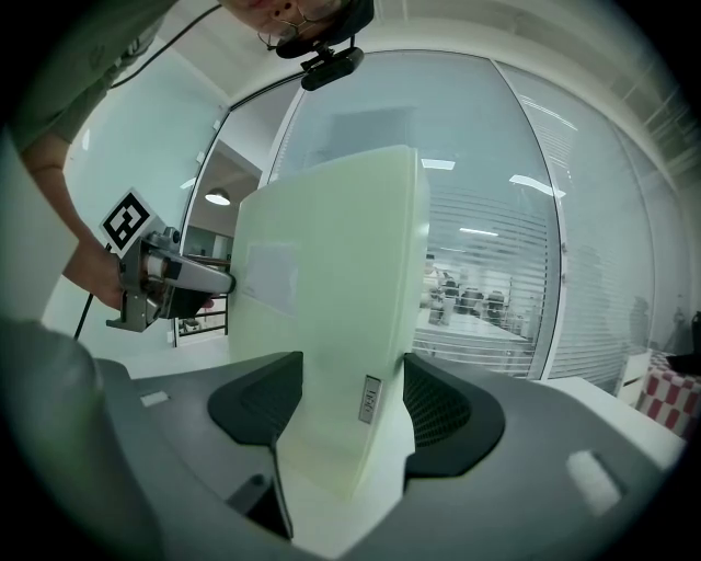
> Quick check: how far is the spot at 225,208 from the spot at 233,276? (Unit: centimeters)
About 618.2 cm
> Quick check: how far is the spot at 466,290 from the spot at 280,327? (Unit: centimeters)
About 45.9 cm
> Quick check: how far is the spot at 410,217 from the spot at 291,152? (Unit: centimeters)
About 77.4 cm
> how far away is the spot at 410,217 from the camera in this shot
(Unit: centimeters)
About 7.8 cm
